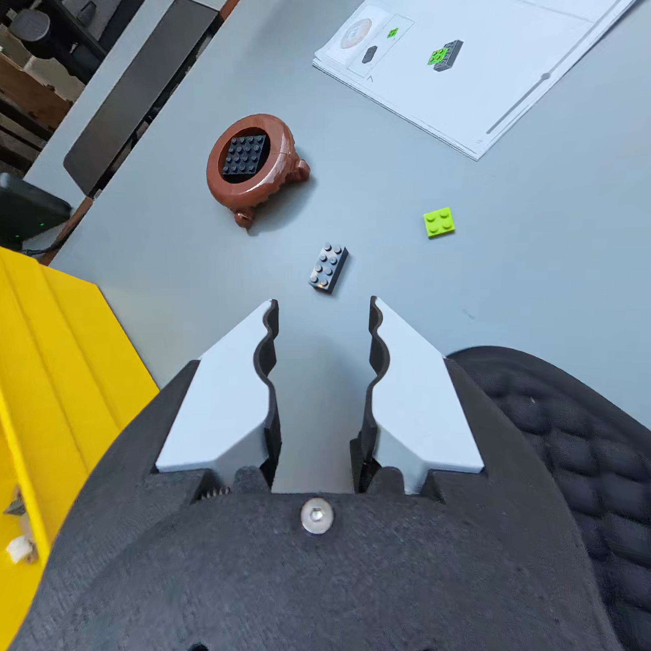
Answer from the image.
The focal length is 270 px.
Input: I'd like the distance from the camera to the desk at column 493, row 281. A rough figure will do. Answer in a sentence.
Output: The desk at column 493, row 281 has a depth from the camera of 16 cm.
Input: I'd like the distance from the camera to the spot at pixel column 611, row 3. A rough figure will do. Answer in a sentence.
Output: The spot at pixel column 611, row 3 has a depth from the camera of 16 cm.
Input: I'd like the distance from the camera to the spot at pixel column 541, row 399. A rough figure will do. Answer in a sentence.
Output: The spot at pixel column 541, row 399 has a depth from the camera of 13 cm.
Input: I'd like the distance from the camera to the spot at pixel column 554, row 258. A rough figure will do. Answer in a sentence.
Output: The spot at pixel column 554, row 258 has a depth from the camera of 15 cm.
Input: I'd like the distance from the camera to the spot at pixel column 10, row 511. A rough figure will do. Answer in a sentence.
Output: The spot at pixel column 10, row 511 has a depth from the camera of 24 cm.
